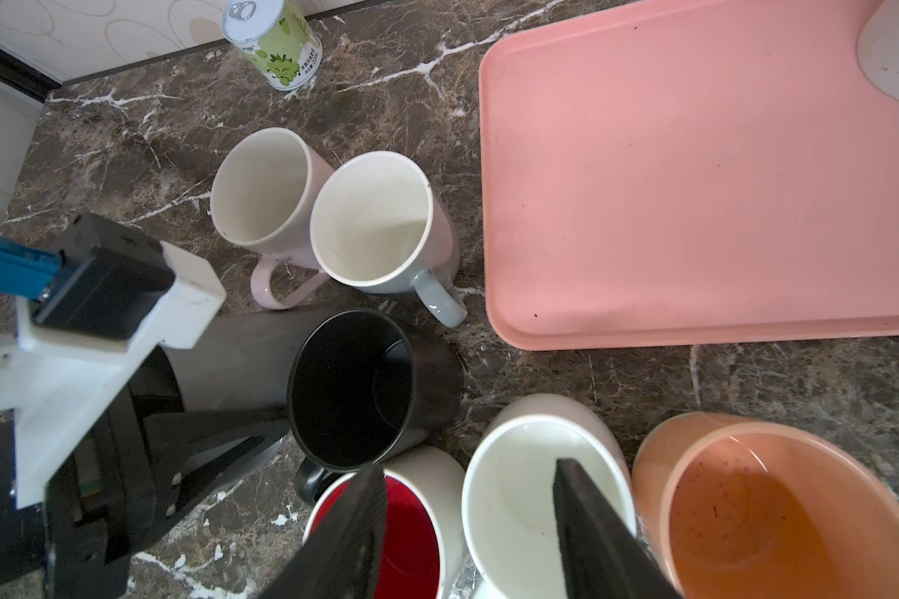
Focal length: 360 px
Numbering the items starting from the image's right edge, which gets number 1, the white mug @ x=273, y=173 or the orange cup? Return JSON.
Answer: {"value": "the orange cup"}
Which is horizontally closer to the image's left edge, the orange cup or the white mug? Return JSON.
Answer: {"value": "the white mug"}
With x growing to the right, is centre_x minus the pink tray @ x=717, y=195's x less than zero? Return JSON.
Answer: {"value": "yes"}
